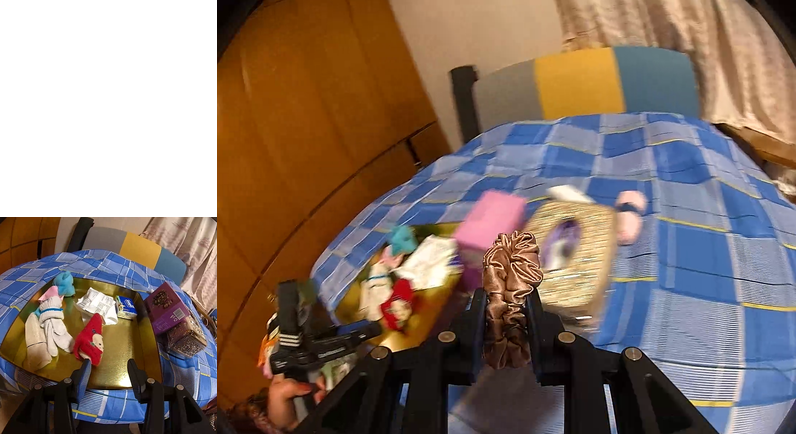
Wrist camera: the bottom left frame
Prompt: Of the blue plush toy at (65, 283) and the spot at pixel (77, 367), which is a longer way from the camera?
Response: blue plush toy at (65, 283)

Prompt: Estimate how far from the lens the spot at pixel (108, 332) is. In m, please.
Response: 0.234

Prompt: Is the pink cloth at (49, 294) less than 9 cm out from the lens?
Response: no

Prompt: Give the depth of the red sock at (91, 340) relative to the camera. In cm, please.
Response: 16.5

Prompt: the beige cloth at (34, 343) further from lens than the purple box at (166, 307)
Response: no

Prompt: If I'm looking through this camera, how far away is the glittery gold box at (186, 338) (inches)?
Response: 7.6

